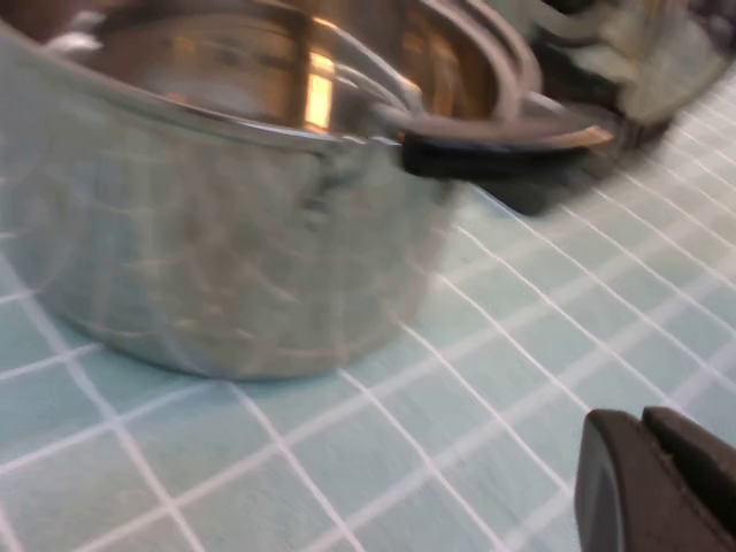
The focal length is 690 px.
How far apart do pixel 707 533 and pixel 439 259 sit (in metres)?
0.36

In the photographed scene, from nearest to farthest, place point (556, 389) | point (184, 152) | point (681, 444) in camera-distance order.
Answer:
1. point (681, 444)
2. point (184, 152)
3. point (556, 389)

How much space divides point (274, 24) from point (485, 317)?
0.693 feet

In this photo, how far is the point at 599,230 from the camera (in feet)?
1.69

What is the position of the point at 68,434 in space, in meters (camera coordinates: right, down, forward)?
(-0.114, 0.058, 0.270)

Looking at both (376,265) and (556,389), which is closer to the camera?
(376,265)

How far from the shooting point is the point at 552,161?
0.734 ft

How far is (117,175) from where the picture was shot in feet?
0.78

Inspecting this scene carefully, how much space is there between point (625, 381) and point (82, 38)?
0.33 meters

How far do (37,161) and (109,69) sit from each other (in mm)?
123

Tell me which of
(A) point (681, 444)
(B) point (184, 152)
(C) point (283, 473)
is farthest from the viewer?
(C) point (283, 473)

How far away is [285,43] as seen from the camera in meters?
0.41

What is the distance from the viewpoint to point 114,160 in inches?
9.17

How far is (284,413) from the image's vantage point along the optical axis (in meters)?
0.31

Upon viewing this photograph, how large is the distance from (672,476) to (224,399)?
0.788ft

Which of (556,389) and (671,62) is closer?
(556,389)

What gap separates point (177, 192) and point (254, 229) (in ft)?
0.10

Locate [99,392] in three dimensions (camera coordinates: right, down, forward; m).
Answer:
(-0.109, 0.044, 0.288)

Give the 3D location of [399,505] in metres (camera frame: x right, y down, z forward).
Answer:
(0.015, 0.092, 0.291)

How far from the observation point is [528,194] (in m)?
0.51

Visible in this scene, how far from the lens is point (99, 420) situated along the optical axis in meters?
0.28

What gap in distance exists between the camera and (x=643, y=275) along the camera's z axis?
492 millimetres

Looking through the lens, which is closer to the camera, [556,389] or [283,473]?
[283,473]
